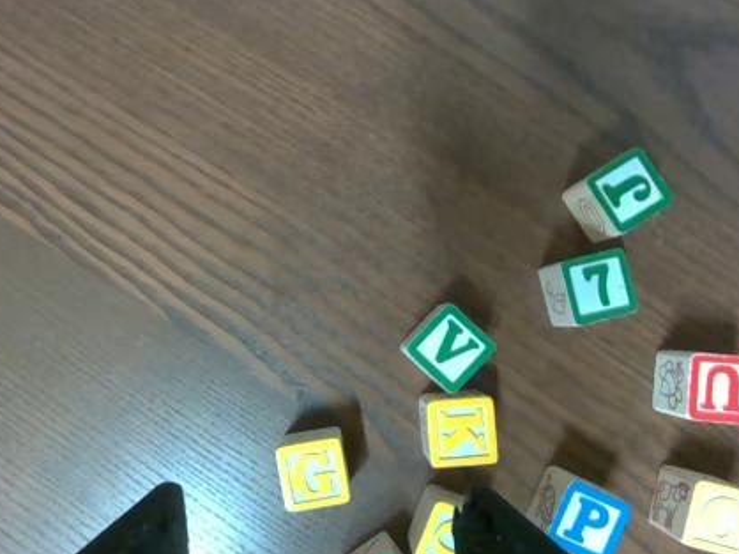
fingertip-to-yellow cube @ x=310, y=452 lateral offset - 0.2 centimeters left
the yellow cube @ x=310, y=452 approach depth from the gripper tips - 13.6 centimeters
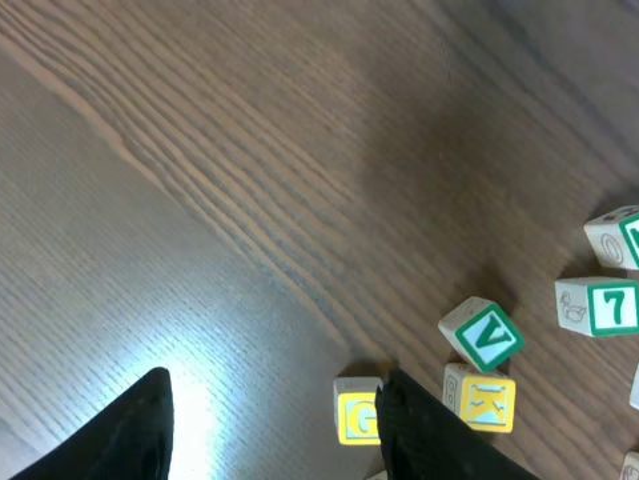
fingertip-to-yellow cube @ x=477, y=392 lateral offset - 11.8 centimeters right
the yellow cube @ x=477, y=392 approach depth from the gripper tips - 11.2 centimeters
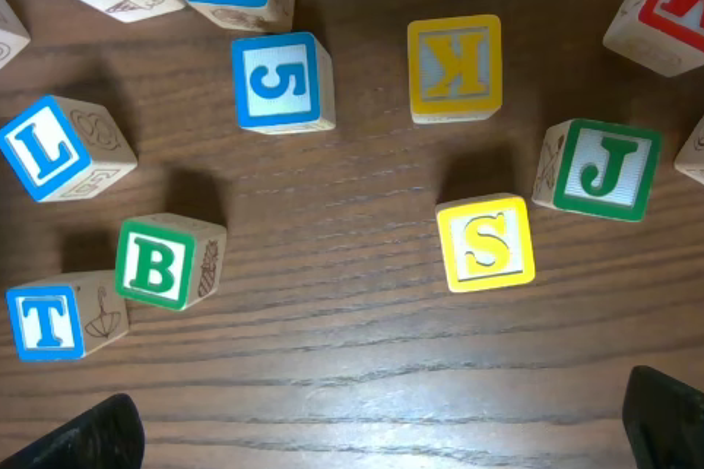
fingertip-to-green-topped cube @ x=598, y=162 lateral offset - 7.4 centimeters right
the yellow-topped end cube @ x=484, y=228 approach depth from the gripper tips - 7.8 centimeters
